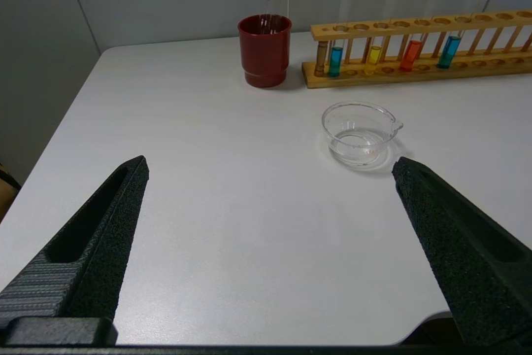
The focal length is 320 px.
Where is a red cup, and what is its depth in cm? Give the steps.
Location: (264, 48)
Opposite edges: (240, 51), (288, 51)
Size in pixels = 288 - 240 = 48 px
Physical size ≈ 7.3 cm
Depth = focal length * physical size / size in pixels = 320 * 7.3 / 48 = 48.7 cm
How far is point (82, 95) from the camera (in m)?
0.531
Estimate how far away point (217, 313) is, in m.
0.271
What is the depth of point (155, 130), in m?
0.454
